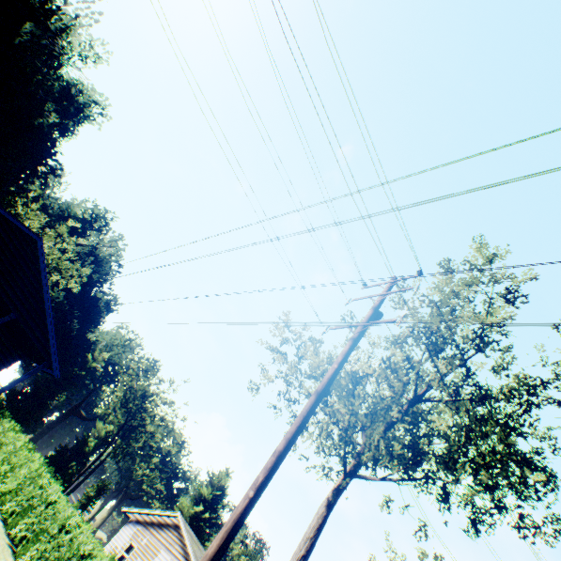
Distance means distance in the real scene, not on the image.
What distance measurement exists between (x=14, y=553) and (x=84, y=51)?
218 feet

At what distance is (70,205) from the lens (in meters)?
64.4

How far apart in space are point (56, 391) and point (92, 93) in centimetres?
6450

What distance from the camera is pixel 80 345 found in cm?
5449

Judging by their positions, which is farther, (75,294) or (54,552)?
(75,294)

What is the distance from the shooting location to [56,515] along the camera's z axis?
13575 mm

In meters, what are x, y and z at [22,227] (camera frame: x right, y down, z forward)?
(-10.86, -2.22, 12.59)

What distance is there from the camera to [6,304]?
1262 cm

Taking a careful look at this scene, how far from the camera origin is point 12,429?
24043 mm

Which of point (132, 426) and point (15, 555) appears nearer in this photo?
point (15, 555)

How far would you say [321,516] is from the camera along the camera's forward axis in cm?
1256

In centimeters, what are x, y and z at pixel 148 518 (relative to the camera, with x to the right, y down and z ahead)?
(-1122, 2023, 2575)

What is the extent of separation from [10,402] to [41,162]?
5553cm

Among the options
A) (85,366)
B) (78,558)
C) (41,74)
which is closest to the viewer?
(78,558)

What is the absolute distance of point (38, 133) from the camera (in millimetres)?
45395

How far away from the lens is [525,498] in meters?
13.6

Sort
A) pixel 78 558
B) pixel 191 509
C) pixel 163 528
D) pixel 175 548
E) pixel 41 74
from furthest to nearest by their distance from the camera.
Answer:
pixel 191 509, pixel 41 74, pixel 163 528, pixel 175 548, pixel 78 558

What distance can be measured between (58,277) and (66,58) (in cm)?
3506

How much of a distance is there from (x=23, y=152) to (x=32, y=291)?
48.4 metres

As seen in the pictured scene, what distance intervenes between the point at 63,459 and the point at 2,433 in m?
53.8

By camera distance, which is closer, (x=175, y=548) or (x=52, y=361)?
(x=52, y=361)

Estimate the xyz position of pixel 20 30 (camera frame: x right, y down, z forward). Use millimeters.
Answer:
(-26429, -25441, 30184)

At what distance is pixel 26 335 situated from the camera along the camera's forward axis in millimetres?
13121
